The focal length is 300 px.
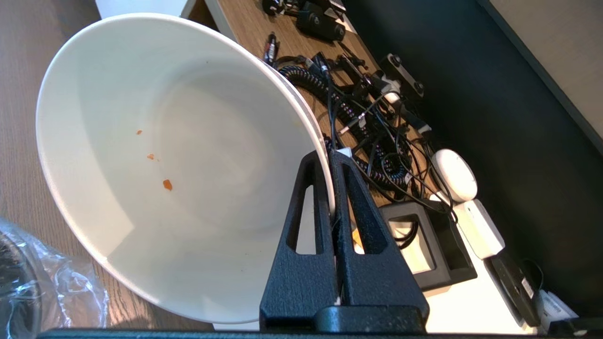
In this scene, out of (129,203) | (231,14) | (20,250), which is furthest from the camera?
(231,14)

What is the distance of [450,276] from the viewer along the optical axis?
306mm

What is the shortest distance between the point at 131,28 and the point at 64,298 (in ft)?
0.79

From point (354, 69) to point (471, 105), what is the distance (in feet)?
0.93

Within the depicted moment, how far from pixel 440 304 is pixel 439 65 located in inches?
18.04

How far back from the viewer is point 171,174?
0.541 feet

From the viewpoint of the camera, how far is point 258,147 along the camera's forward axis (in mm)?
156

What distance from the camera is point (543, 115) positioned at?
50.7 cm

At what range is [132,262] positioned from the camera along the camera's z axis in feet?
0.48

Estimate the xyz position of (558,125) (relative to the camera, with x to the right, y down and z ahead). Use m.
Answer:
(0.424, -0.076, 0.496)

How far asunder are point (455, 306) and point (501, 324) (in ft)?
0.38

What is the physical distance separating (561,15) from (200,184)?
61.6cm

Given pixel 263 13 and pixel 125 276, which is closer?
pixel 125 276

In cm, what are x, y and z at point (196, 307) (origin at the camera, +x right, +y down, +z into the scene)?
(-5.0, 6.4, 14.2)

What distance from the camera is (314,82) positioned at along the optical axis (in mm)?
365

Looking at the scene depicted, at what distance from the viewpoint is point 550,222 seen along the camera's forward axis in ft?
1.69

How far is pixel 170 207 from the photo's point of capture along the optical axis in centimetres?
16.7

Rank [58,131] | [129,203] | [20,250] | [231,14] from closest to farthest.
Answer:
1. [58,131]
2. [129,203]
3. [20,250]
4. [231,14]

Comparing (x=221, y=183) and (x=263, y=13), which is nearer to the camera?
(x=221, y=183)

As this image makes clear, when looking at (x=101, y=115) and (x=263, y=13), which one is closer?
(x=101, y=115)

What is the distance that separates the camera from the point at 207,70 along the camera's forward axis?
132 mm

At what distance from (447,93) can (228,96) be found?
1.896 feet

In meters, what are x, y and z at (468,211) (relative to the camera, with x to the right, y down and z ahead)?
(0.259, 0.063, 0.470)
